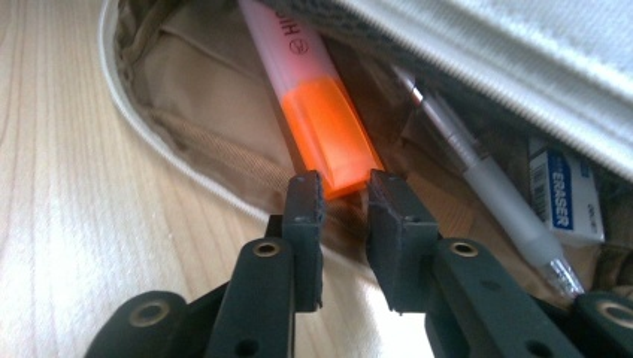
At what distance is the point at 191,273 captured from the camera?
0.110 meters

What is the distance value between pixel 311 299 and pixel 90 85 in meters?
0.127

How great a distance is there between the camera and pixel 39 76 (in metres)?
0.132

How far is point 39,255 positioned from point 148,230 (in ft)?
0.114

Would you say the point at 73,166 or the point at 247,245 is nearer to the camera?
the point at 247,245

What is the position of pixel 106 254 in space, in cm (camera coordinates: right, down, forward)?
(-7.1, 2.6, 11.0)

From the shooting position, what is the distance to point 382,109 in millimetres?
129

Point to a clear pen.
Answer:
[484,185]

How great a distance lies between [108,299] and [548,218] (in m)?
0.148

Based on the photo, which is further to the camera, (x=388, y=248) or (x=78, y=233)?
(x=78, y=233)

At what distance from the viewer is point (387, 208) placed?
0.078 meters

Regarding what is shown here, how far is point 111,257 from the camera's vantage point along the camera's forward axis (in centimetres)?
10.9

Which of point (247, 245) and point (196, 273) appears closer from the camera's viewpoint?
point (247, 245)

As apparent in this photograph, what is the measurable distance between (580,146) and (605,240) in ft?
0.232

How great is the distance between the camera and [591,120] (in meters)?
0.064

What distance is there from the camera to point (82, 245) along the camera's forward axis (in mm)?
110

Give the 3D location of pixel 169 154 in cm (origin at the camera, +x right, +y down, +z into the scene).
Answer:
(-5.0, -0.8, 11.1)

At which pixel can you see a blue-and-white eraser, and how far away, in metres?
[563,191], 0.111 metres

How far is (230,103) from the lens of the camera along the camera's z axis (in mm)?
125
